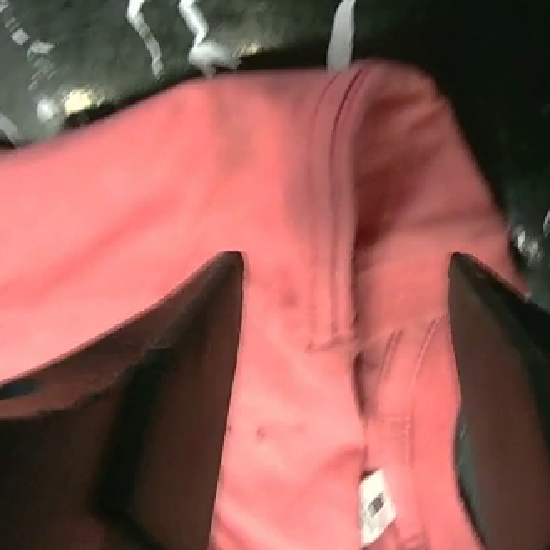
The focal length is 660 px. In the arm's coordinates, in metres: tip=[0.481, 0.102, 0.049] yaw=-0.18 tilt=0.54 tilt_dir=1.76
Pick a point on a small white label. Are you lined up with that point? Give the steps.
Small white label: at (378, 505)
Spot straight below the gripper: (354, 245)
Error right in the image ≈ 0.003 m
Error up in the image ≈ -0.110 m
Image right, in the arm's axes = (cos(yaw), sin(yaw)) = (cos(-0.18), sin(-0.18)) = (0.984, -0.179)
Image up, in the arm's axes = (-sin(yaw), cos(yaw)) = (0.179, 0.984)
Move = error right · image right + error up · image up = 0.003 · (0.984, -0.179) + (-0.110) · (0.179, 0.984) = (-0.017, -0.109) m
Goal = tip + move = (0.481, 0.102) + (-0.017, -0.109) = (0.464, -0.007) m
Length of the move = √((-0.017)² + (-0.109)²) = 0.110 m
Lined up (within 0.02 m)? 0.110 ≥ 0.02, so no
